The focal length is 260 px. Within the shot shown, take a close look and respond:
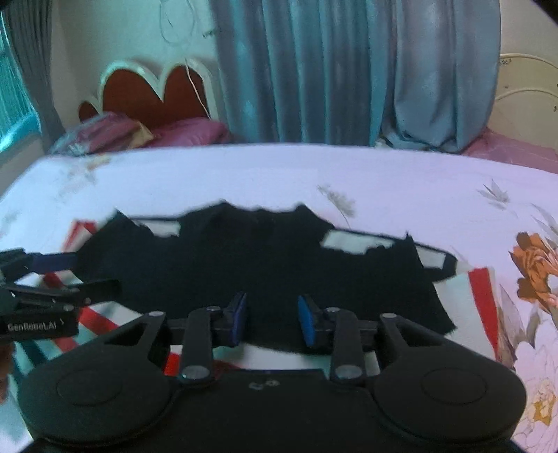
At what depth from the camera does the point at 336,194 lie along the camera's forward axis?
0.285 m

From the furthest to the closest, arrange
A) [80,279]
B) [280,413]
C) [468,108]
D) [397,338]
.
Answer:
[468,108]
[80,279]
[397,338]
[280,413]

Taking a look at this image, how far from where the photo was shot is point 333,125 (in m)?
1.255

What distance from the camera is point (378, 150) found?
1.165 feet

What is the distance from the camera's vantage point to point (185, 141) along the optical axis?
1.313 metres

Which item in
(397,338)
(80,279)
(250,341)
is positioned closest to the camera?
(397,338)

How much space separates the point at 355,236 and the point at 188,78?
155.0cm

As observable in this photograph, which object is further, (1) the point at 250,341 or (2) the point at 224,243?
(2) the point at 224,243

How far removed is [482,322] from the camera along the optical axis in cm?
13.6

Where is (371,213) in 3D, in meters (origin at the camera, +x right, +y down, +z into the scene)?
(0.102, -0.025, 0.254)

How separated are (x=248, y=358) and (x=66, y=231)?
1.112ft

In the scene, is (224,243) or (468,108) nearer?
(224,243)

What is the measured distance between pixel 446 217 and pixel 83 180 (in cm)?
62.6

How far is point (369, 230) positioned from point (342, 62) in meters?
1.198

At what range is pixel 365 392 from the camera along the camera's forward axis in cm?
4.9

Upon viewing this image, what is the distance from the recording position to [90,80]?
4.686 ft

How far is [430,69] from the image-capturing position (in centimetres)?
85.6

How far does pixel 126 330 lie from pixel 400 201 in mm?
277

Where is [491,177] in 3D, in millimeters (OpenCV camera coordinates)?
(325, -90, 275)

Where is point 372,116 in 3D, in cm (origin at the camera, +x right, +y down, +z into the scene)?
(50.5, -61.3, 115.0)

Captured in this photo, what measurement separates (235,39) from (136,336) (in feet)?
4.851

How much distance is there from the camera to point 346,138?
128.8 cm

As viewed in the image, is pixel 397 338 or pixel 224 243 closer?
pixel 397 338
